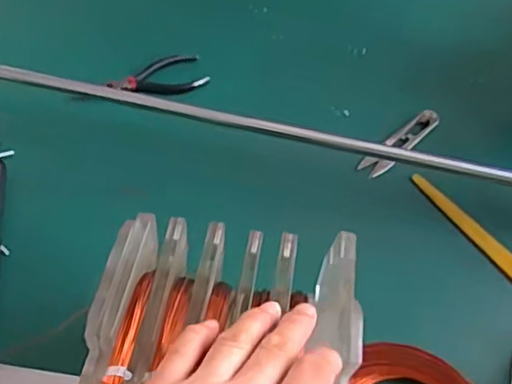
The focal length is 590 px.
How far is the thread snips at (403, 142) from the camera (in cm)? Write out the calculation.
Opposite edges: (360, 170), (433, 111)
Actual span ≈ 8.6 cm
Apparent span = √((433 − 360)² + (170 − 111)²) = 94 px
Distance from the camera = focal length × actual span / apparent span = 590 × 8.6 / 94 = 54.0 cm
